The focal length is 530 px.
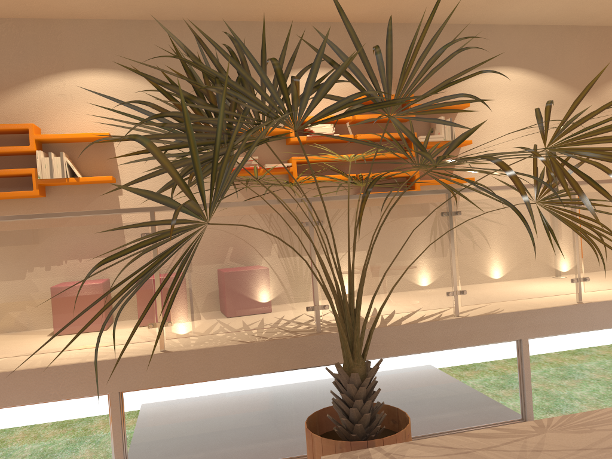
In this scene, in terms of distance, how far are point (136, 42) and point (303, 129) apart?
164 cm

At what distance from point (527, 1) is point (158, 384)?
449 centimetres

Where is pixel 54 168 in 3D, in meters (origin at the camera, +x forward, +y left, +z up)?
(4.23, 2.01, 0.49)

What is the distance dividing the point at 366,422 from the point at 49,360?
1959 millimetres

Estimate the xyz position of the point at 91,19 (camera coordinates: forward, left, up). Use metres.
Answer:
(4.53, 1.84, 1.80)

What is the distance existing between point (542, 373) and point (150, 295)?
2.82 meters

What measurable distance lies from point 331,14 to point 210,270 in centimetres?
278

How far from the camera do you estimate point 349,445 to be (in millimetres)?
2626

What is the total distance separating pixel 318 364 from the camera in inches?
136

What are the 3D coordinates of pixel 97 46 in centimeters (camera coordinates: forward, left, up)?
(454, 178, 156)

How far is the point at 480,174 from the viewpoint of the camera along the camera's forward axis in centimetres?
532

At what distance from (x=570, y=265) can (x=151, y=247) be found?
331cm

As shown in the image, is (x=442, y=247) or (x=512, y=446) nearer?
(x=512, y=446)

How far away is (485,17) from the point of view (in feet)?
16.9

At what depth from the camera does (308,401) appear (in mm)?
3473

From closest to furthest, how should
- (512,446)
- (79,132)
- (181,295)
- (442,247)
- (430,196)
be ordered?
1. (512,446)
2. (181,295)
3. (442,247)
4. (79,132)
5. (430,196)

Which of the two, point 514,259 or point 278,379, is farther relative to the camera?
point 514,259

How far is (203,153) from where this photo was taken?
2.53 meters

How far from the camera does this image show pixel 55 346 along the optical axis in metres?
3.14

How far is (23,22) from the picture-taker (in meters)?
4.41

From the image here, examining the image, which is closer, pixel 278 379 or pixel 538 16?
pixel 278 379

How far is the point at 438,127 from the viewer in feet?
16.5

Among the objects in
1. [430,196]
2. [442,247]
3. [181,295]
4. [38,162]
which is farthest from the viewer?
[430,196]
